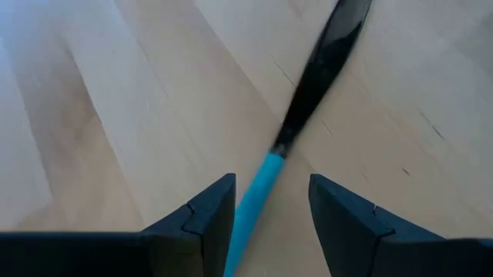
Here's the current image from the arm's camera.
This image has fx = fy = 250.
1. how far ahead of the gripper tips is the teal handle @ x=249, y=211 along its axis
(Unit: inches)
0.3 in in the pointing direction.
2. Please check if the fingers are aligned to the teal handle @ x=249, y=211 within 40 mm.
Yes
